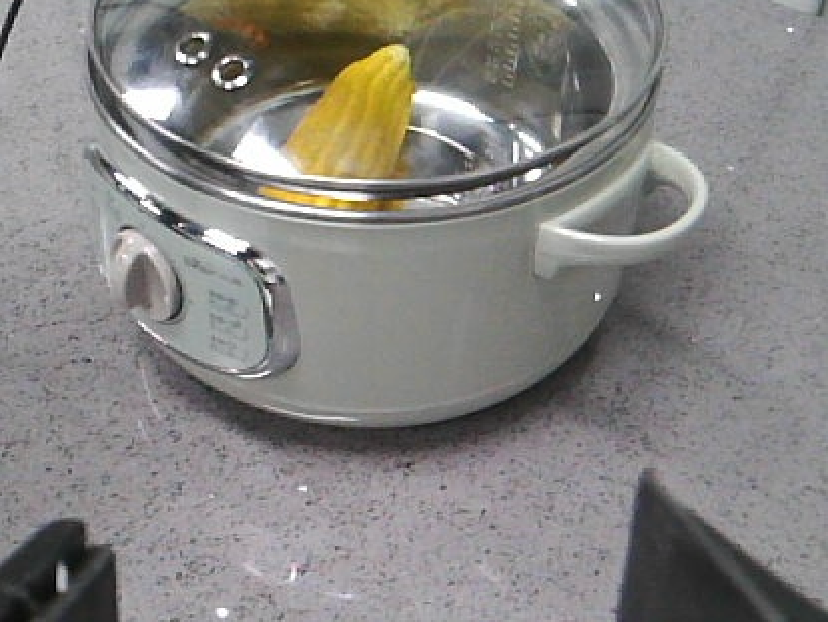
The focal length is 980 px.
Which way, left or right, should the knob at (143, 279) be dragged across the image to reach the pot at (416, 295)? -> right
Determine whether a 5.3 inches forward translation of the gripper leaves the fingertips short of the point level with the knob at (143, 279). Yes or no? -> Yes.
